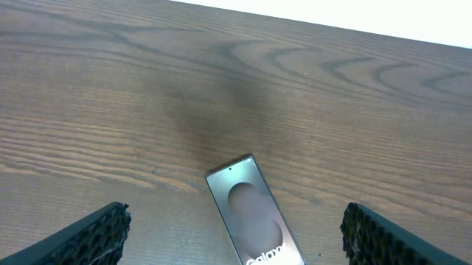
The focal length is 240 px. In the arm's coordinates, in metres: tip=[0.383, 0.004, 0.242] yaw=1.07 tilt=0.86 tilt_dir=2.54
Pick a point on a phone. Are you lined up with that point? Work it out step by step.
Phone: at (264, 244)
Where the gripper would land if lowered vertically: (214, 227)
Offset right in the image: about 0.065 m
Offset up in the image: about -0.019 m
Image right, in the arm's axes = (cos(yaw), sin(yaw)) = (cos(1.07), sin(1.07)) = (0.480, 0.877)
Image up, in the arm's axes = (-sin(yaw), cos(yaw)) = (-0.877, 0.480)
Move = offset right * image right + offset up * image up = 0.065 * (0.480, 0.877) + (-0.019) * (-0.877, 0.480) = (0.048, 0.048) m
Goal = tip + move = (0.383, 0.004) + (0.048, 0.048) = (0.431, 0.052) m
Distance to move = sqrt(0.048^2 + 0.048^2) = 0.068 m
Lined up (within 0.02 m)? 0.068 >= 0.02, so no
